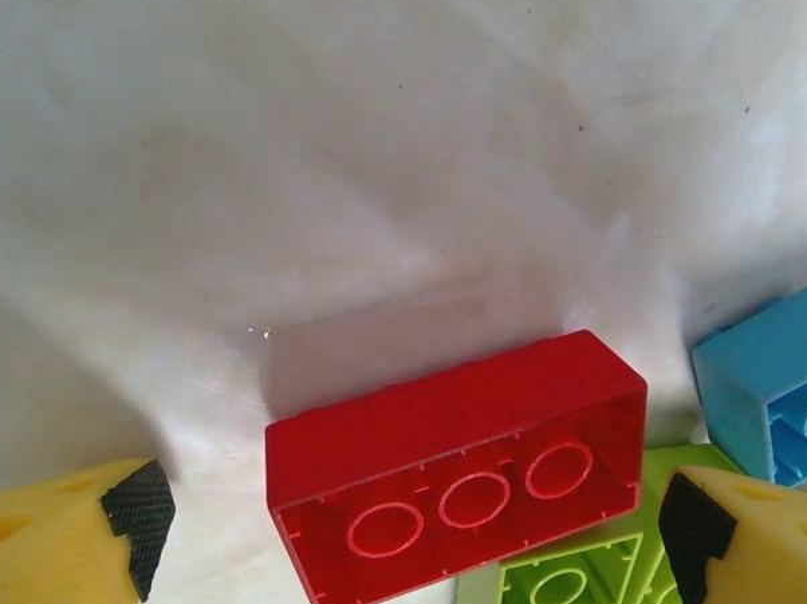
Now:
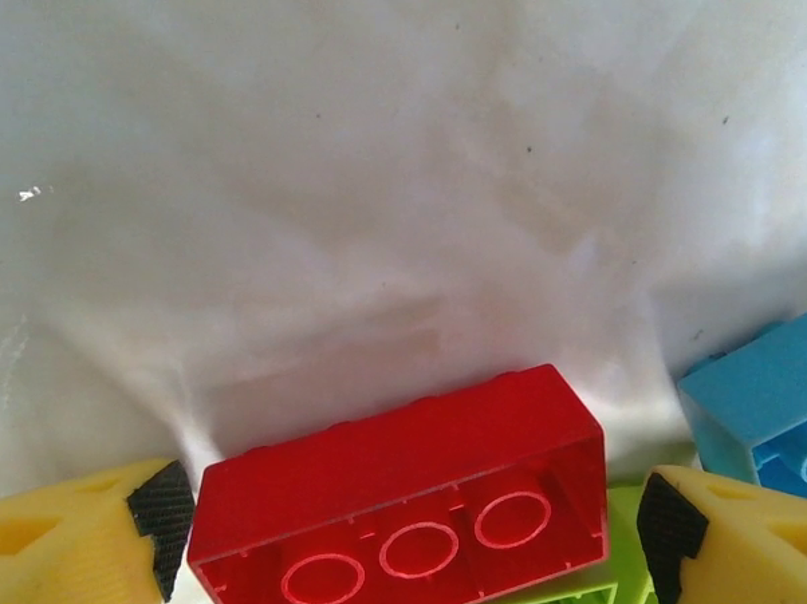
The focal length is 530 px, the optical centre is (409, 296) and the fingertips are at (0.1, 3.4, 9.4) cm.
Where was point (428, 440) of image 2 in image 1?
[482, 396]
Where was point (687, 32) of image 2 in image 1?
[723, 28]
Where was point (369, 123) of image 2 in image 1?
[443, 97]
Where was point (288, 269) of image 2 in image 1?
[357, 235]
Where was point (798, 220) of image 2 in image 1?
[801, 203]
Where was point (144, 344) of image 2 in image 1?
[216, 306]
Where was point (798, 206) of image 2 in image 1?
[801, 191]
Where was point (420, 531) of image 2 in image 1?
[476, 480]
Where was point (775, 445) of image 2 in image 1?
[781, 405]
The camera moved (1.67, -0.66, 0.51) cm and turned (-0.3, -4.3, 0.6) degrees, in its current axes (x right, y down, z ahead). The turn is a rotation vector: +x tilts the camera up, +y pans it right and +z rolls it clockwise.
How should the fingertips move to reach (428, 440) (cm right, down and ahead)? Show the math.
Same point in image 1: (482, 396)
Lens distortion: small
With the camera's turn undone = (482, 396) rotated by (0.3, 4.3, -0.6) degrees = (524, 393)
Parallax in x = 524 - 428 = 96 px
Pixels from centre = 524 - 409 = 115 px
Depth = (focal length · move right - pixels from centre · move ahead) / parallax = (530 · 1.67 - 115 · 0.51) / 96 = (885.1 - 58.65) / 96 = 826.45 / 96 = 8.6 cm
Right of the camera = (x - centre x) · depth / focal length = (428 - 409) · 8.6 / 530 = 0.3 cm
Down from the camera = (y - centre y) · depth / focal length = (440 - 296) · 8.6 / 530 = 2.3 cm
Offset = (right, down, depth) - fingertips = (0.3, 2.3, 8.6) - (0.1, 3.4, 9.4) = (0.2, -1.1, -0.8) cm
If I closed now, would that point be between the fingertips? maybe
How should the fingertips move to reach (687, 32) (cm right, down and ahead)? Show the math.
Same point in image 1: (723, 28)
Lens distortion: small
With the camera's turn undone = (723, 28) rotated by (0.3, 4.3, -0.6) degrees = (777, 7)
Parallax in x = 777 - 687 = 90 px
Pixels from centre = 777 - 409 = 368 px
Depth = (focal length · move right - pixels from centre · move ahead) / parallax = (530 · 1.67 - 368 · 0.51) / 90 = (885.1 - 187.68) / 90 = 697.42 / 90 = 7.7 cm
Right of the camera = (x - centre x) · depth / focal length = (687 - 409) · 7.7 / 530 = 4.0 cm
Down from the camera = (y - centre y) · depth / focal length = (32 - 296) · 7.7 / 530 = -3.8 cm
Offset = (right, down, depth) - fingertips = (4.0, -3.8, 7.7) - (0.1, 3.4, 9.4) = (3.9, -7.2, -1.7) cm
If I closed now, would that point be between the fingertips? no
